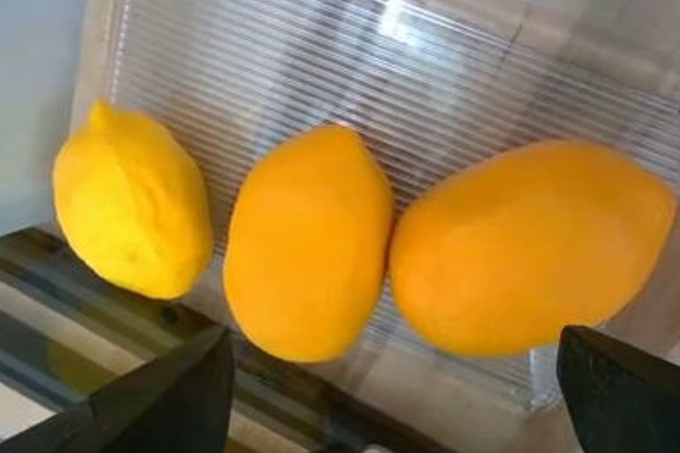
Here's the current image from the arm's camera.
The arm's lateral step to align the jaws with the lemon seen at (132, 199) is 0.08 m left.
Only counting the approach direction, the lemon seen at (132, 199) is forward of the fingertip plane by 0.08 m.
